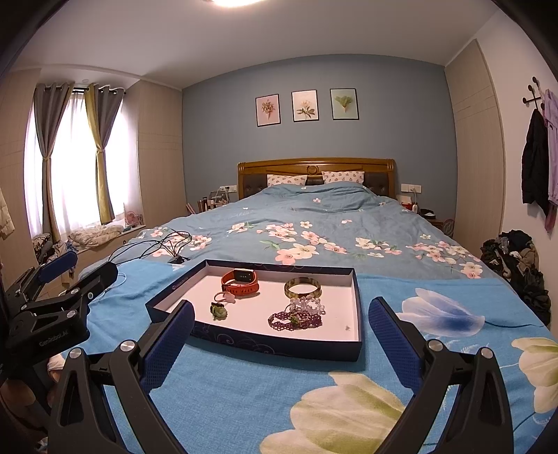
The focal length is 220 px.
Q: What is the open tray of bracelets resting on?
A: The tray is resting on the bed.
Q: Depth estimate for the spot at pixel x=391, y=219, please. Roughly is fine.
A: The depth is 4 feet.
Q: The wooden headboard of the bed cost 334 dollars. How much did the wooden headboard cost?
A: The wooden headboard cost 334 dollars.
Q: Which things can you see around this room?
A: I can see a bed with pillows, a tray of bracelets, a tangle of black cable, three framed pictures, curtains at a window and clothes hanging on the wall.
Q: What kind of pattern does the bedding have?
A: The blue bedding is printed with flowers.
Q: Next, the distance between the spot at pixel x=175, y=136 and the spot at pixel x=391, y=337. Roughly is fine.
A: approx 11 feet
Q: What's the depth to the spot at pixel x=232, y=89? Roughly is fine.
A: It's 7 feet away.
